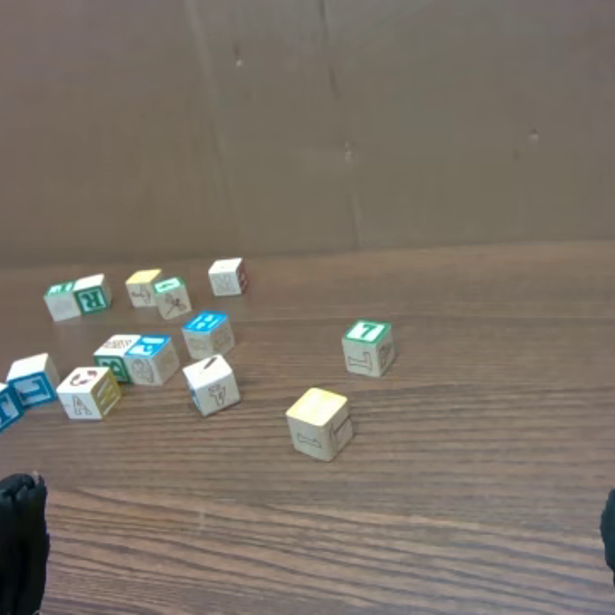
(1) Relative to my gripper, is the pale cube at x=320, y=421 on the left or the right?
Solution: left
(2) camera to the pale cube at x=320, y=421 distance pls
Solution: roughly 33.9 cm
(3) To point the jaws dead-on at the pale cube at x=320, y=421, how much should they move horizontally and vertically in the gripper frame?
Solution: 1.4 cm left, 13.4 cm down
